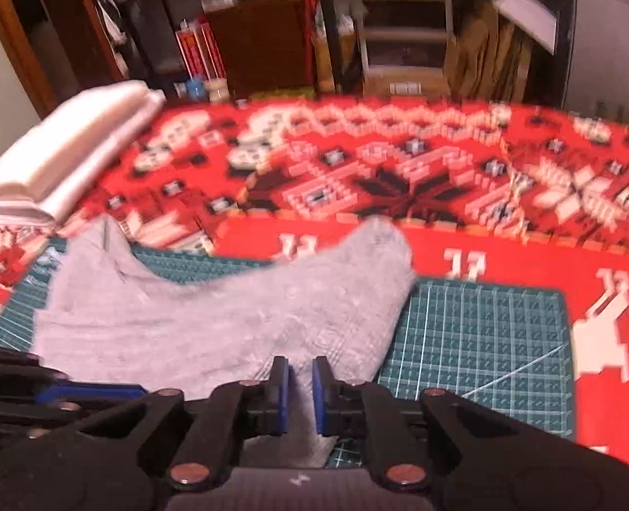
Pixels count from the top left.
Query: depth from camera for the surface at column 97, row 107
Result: 378 millimetres.
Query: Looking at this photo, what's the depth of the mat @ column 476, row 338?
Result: 185 millimetres.
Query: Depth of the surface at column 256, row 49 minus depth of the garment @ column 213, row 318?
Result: 1332 millimetres.
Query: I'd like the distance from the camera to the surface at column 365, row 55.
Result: 1626 millimetres.
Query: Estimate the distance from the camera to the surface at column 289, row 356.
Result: 167 millimetres.
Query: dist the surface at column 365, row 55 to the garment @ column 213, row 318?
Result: 1790 millimetres.
